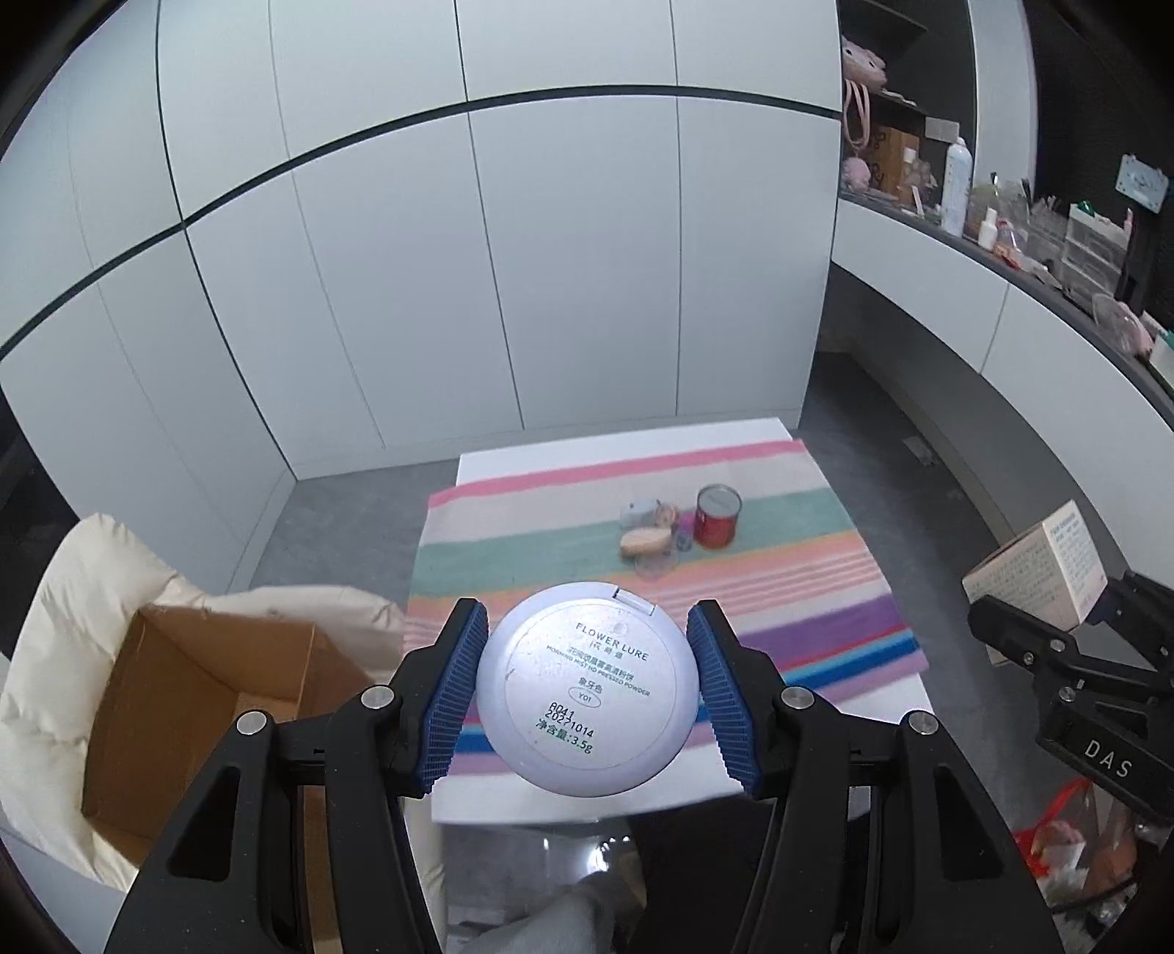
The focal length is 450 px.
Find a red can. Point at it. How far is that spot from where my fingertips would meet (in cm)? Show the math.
Where the fingertips would meet: at (583, 614), depth ≈ 13.1 cm
Red can: at (717, 516), depth ≈ 50.7 cm
Ahead = object depth − fingertip depth = 50.7 − 13.1 = 37.6 cm
Right of the fingertips ≈ 15.6 cm
Down from the fingertips ≈ -1.2 cm
Total distance = √(ahead² + right² + down²) = √(37.6² + 15.6² + (-1.2)²) = 40.7 cm
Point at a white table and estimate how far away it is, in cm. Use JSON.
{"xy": [610, 439], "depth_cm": 71.6}
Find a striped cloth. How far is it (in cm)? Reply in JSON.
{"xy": [822, 588], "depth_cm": 48.8}
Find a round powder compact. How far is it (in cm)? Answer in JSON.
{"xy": [585, 687], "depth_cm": 9.9}
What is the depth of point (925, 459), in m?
1.257
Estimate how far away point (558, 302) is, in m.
1.080
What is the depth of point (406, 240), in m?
0.918
